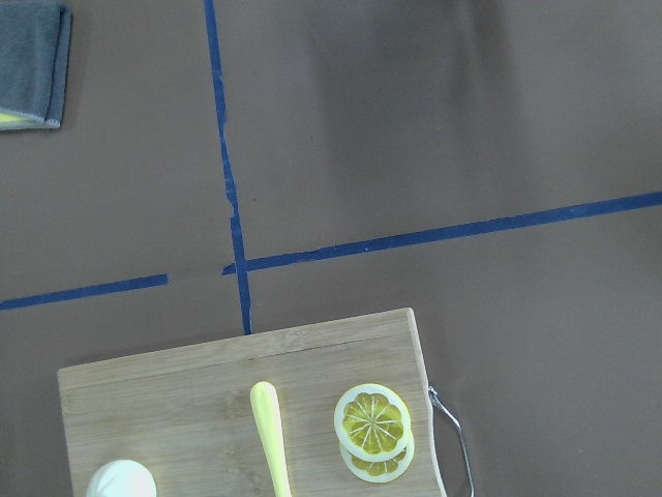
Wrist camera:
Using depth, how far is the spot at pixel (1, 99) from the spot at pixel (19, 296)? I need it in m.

roughly 0.196 m

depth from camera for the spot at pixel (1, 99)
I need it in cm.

47.3 cm from the camera.

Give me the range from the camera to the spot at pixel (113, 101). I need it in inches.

The camera is 18.2 in from the spot at pixel (113, 101).

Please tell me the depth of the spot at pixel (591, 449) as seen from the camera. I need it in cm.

Somewhere near 35.7 cm.

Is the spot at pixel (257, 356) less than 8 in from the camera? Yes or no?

No

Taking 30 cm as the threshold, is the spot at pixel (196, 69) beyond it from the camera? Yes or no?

Yes

